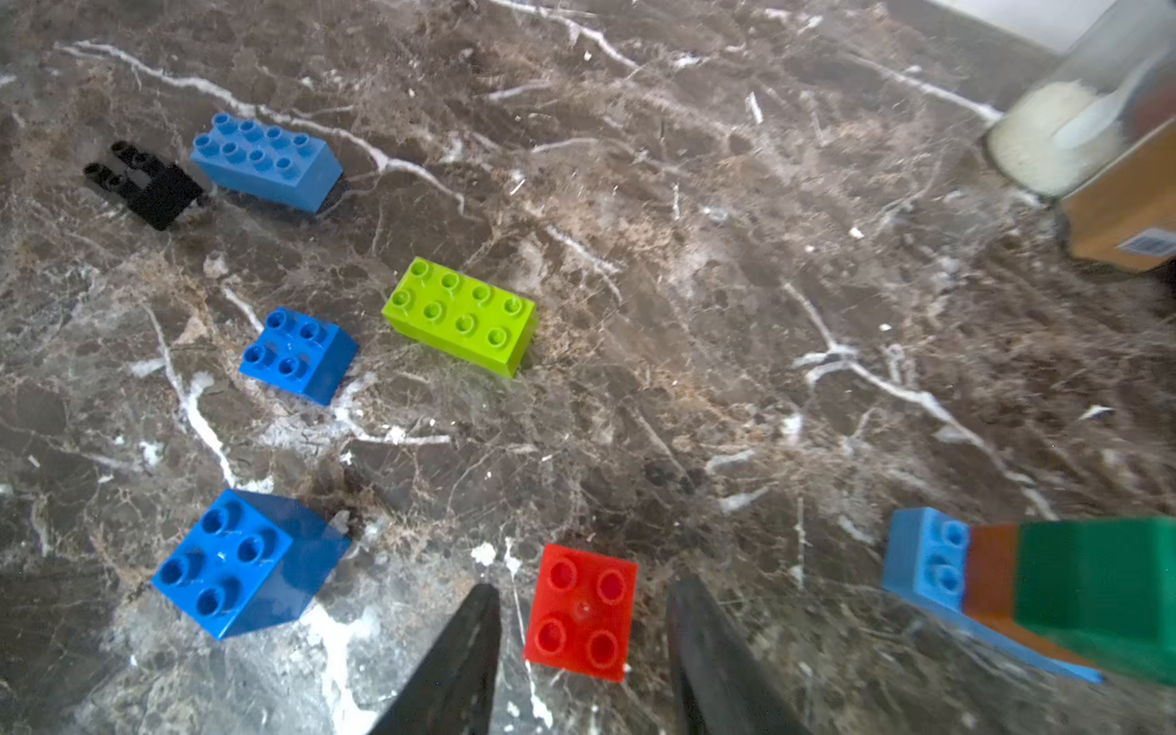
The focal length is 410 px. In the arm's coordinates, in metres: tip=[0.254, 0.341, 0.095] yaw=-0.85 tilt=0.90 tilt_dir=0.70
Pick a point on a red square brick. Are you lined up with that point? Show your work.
Red square brick: at (582, 614)
Going straight down, the gripper lands at: (585, 592)
Offset right in the image ≈ -0.001 m
Offset up in the image ≈ -0.006 m
Image right, in the arm's axes = (cos(yaw), sin(yaw)) = (cos(-0.85), sin(-0.85)) = (0.660, -0.751)
Image up, in the arm's axes = (-sin(yaw), cos(yaw)) = (0.751, 0.660)
Move = offset right * image right + offset up * image up = -0.001 * (0.660, -0.751) + (-0.006) * (0.751, 0.660) = (-0.005, -0.003) m
Goal = tip + move = (0.254, 0.341) + (-0.005, -0.003) = (0.249, 0.338) m
Length of the move = sqrt((-0.005)^2 + (-0.003)^2) = 0.006 m
Lined up (within 0.02 m)? 0.006 < 0.02, so yes
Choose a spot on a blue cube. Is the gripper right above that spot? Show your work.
Blue cube: at (244, 564)
Going straight down, the gripper lands at: (585, 592)
Offset right in the image ≈ -0.108 m
Offset up in the image ≈ 0.007 m
Image right, in the arm's axes = (cos(yaw), sin(yaw)) = (cos(-0.85), sin(-0.85)) = (0.660, -0.751)
Image up, in the arm's axes = (-sin(yaw), cos(yaw)) = (0.751, 0.660)
Move = offset right * image right + offset up * image up = -0.108 * (0.660, -0.751) + 0.007 * (0.751, 0.660) = (-0.066, 0.086) m
Goal = tip + move = (0.254, 0.341) + (-0.066, 0.086) = (0.188, 0.427) m
Length of the move = sqrt((-0.066)^2 + 0.086^2) = 0.108 m
Lined up (within 0.02 m)? 0.108 >= 0.02, so no
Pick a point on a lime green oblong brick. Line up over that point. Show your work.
Lime green oblong brick: at (462, 314)
Going straight down, the gripper lands at: (585, 592)
Offset right in the image ≈ -0.056 m
Offset up in the image ≈ 0.103 m
Image right, in the arm's axes = (cos(yaw), sin(yaw)) = (cos(-0.85), sin(-0.85)) = (0.660, -0.751)
Image up, in the arm's axes = (-sin(yaw), cos(yaw)) = (0.751, 0.660)
Move = offset right * image right + offset up * image up = -0.056 * (0.660, -0.751) + 0.103 * (0.751, 0.660) = (0.040, 0.110) m
Goal = tip + move = (0.254, 0.341) + (0.040, 0.110) = (0.294, 0.451) m
Length of the move = sqrt(0.040^2 + 0.110^2) = 0.117 m
Lined up before moving (within 0.02 m)? 0.117 >= 0.02, so no
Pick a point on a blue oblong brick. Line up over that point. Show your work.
Blue oblong brick: at (268, 163)
Going straight down, the gripper lands at: (585, 592)
Offset right in the image ≈ -0.169 m
Offset up in the image ≈ 0.187 m
Image right, in the arm's axes = (cos(yaw), sin(yaw)) = (cos(-0.85), sin(-0.85)) = (0.660, -0.751)
Image up, in the arm's axes = (-sin(yaw), cos(yaw)) = (0.751, 0.660)
Move = offset right * image right + offset up * image up = -0.169 * (0.660, -0.751) + 0.187 * (0.751, 0.660) = (0.029, 0.250) m
Goal = tip + move = (0.254, 0.341) + (0.029, 0.250) = (0.283, 0.591) m
Length of the move = sqrt(0.029^2 + 0.250^2) = 0.252 m
Lined up before moving (within 0.02 m)? 0.252 >= 0.02, so no
